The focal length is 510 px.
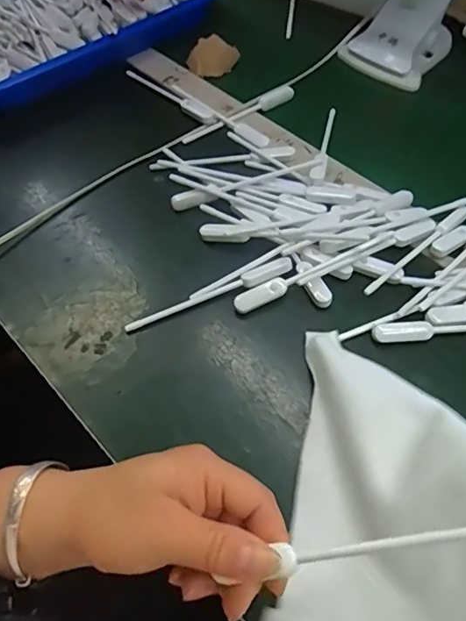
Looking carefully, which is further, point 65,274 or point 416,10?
point 416,10

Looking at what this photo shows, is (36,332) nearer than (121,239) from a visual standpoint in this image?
Yes

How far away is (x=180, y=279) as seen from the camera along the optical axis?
422 millimetres

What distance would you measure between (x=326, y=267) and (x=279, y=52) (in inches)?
15.15

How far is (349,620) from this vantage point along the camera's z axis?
0.280 metres

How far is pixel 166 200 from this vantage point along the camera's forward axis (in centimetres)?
47.3

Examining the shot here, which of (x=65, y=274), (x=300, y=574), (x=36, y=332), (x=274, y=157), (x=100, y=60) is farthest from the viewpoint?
(x=100, y=60)

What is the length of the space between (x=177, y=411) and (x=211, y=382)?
0.032 metres

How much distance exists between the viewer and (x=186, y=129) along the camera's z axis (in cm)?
54.2

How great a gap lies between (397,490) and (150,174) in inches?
14.18

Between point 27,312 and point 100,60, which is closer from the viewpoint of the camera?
point 27,312

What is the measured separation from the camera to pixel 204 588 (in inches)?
10.15

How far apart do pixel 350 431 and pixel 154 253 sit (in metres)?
0.224

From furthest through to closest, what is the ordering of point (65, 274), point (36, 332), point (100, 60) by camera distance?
point (100, 60), point (65, 274), point (36, 332)

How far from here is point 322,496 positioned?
31.7cm

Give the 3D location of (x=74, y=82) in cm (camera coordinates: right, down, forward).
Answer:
(-18.4, -26.4, 58.8)

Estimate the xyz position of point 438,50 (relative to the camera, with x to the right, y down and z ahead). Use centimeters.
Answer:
(24.5, -31.0, 59.7)

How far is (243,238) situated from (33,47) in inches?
14.28

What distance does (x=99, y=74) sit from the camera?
1.961 ft

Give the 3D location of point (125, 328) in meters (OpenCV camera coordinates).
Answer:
(-0.084, 0.014, 0.399)

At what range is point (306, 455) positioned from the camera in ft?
1.096

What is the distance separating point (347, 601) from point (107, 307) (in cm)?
26.2

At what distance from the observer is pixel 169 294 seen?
1.356 feet
